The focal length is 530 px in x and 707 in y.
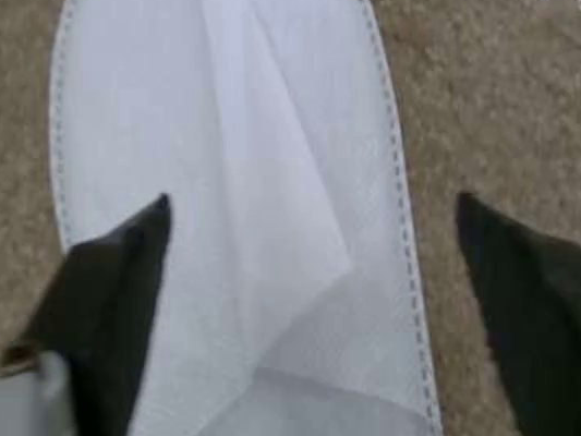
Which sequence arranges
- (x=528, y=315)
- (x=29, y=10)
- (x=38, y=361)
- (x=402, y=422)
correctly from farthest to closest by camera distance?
1. (x=29, y=10)
2. (x=402, y=422)
3. (x=528, y=315)
4. (x=38, y=361)

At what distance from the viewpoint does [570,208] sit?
0.538 ft

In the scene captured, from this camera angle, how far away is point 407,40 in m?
0.180

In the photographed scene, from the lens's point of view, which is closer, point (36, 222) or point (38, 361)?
point (38, 361)

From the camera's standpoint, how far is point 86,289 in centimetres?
8.7

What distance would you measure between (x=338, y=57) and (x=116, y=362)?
4.42 inches

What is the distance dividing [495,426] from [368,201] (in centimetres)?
6.0

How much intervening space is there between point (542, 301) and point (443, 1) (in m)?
0.113

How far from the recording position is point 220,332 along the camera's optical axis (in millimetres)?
155

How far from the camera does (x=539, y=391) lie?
9.2 cm

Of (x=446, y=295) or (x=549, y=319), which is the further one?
(x=446, y=295)

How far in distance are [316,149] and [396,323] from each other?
0.151ft

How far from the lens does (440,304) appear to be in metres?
0.158

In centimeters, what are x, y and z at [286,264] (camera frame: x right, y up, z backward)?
(-0.1, -1.0, -15.7)

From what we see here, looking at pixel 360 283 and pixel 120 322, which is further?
pixel 360 283

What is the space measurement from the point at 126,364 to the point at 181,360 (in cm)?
6.6

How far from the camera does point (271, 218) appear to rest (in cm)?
16.1

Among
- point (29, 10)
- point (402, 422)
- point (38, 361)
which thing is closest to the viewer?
point (38, 361)

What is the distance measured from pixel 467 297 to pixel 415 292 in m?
0.016

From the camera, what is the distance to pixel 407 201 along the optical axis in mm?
161

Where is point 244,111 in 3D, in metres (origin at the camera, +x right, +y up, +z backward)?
(-0.014, 0.025, -0.170)

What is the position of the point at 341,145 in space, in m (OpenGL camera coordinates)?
(0.016, 0.017, -0.165)

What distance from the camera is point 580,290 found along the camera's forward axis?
89mm
